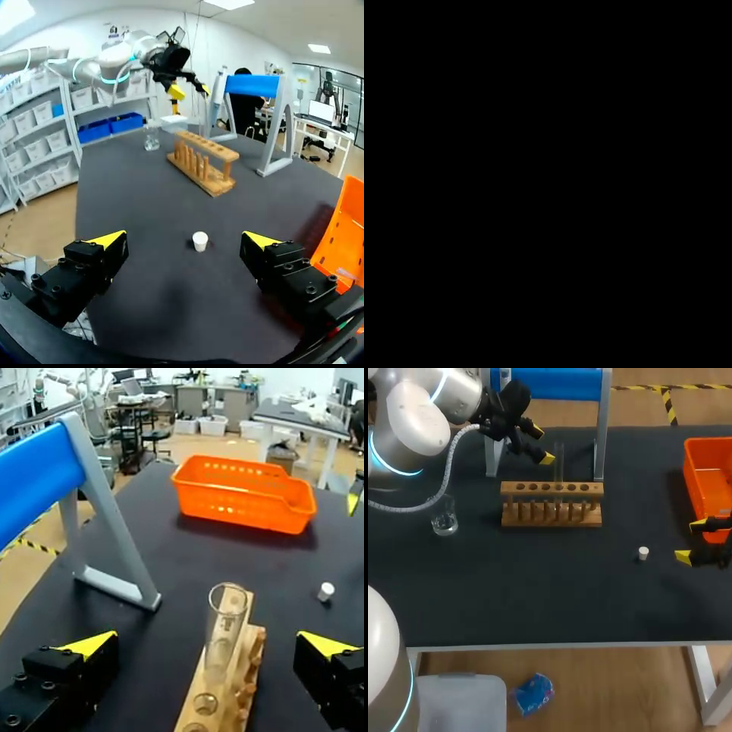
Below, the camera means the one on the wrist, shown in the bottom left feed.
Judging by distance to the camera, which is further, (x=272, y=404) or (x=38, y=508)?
(x=272, y=404)

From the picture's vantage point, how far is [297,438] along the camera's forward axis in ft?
8.436

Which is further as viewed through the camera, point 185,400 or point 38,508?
point 185,400

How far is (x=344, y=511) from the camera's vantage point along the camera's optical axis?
534mm

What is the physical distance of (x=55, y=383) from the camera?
3629 mm

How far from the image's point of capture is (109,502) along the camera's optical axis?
0.252 metres

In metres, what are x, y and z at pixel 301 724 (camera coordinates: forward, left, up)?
(0.211, -0.138, -0.213)

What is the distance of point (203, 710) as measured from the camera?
6.91 inches

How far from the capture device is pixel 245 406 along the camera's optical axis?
10.374 ft

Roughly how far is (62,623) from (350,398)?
5.411 metres

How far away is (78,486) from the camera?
225 mm

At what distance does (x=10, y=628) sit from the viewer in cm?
32.2

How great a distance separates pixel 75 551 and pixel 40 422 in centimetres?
287.8

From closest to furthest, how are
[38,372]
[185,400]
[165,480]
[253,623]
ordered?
1. [253,623]
2. [165,480]
3. [38,372]
4. [185,400]

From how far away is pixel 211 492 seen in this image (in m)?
0.454

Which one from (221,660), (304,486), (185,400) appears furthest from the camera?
(185,400)

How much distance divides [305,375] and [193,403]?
2477 mm

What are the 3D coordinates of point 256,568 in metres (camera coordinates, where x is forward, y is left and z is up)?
(0.404, -0.128, -0.033)

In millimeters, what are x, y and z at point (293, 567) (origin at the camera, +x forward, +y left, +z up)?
(402, -198, -32)

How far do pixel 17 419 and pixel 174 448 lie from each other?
3.308 m

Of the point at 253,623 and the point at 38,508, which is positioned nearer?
the point at 38,508

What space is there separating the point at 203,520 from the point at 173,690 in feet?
1.122

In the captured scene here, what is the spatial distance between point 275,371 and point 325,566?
5.005m
